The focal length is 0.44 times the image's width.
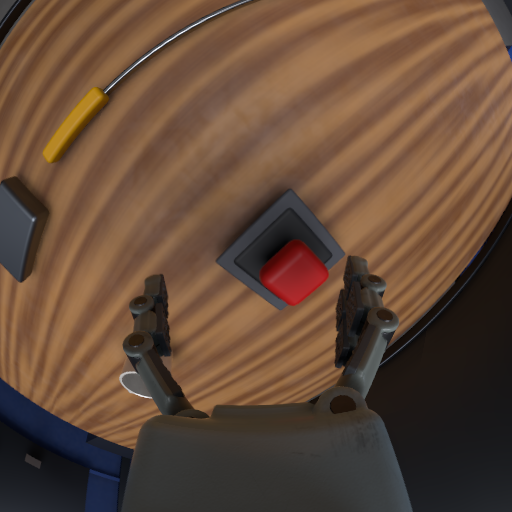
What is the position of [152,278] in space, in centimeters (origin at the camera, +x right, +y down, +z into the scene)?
(-6.5, 1.4, 13.0)

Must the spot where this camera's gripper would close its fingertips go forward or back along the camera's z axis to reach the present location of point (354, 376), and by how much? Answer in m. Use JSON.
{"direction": "back", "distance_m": 0.083}

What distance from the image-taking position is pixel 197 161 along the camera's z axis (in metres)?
0.211

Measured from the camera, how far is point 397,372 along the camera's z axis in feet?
1.284

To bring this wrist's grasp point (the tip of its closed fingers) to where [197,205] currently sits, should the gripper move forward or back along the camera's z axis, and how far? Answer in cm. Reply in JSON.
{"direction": "forward", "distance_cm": 8.7}

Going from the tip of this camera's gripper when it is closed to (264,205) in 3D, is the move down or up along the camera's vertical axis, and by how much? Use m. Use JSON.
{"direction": "up", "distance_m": 0.075}

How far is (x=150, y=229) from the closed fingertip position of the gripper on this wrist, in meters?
0.157

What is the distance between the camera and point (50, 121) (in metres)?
0.149

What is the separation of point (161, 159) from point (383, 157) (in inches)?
10.29

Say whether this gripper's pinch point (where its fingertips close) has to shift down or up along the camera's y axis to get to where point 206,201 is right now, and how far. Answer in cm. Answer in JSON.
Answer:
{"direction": "up", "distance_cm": 7.8}

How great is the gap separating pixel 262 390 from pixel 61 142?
0.533m

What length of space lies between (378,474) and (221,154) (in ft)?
0.809

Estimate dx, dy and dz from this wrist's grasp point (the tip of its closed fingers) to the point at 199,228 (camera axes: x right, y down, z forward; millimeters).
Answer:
(-62, -50, 99)

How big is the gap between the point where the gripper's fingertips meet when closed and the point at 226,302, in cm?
16.2

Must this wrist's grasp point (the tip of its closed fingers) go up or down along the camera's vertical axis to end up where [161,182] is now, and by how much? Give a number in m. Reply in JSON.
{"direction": "up", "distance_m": 0.097}

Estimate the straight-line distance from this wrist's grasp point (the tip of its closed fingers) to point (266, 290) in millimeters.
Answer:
119

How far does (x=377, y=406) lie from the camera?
0.371 meters

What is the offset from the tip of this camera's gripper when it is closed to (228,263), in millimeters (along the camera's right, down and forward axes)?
(-28, -12, 93)

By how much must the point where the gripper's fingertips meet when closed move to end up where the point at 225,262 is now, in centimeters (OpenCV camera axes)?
(-3.1, -1.3, 9.2)

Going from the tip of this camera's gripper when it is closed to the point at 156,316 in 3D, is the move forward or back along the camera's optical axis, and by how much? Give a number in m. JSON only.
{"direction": "back", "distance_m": 0.043}
